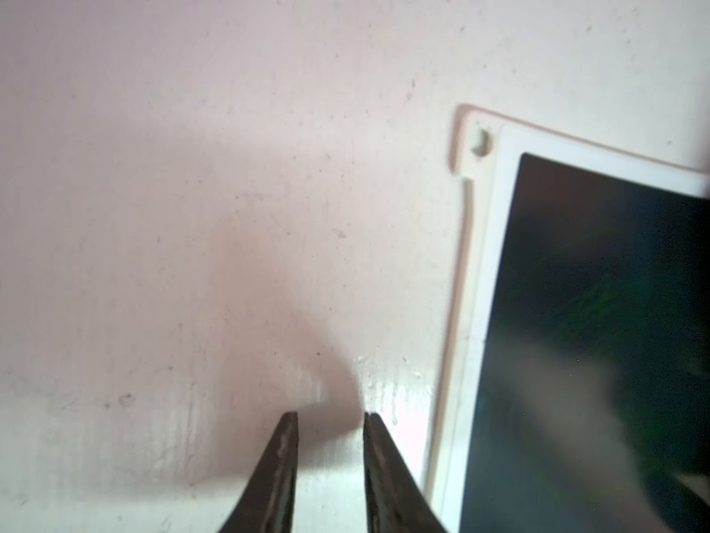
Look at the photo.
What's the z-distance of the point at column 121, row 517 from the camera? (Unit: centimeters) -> About 8.4 centimeters.
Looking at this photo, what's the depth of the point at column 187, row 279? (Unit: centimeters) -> About 8.2 centimeters.
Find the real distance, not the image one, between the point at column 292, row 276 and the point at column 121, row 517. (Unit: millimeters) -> They're about 85 millimeters apart.
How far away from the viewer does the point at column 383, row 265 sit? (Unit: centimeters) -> The point at column 383, row 265 sits about 9.7 centimeters away.
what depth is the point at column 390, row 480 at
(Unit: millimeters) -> About 68 millimeters from the camera.
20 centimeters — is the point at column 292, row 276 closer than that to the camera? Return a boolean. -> True
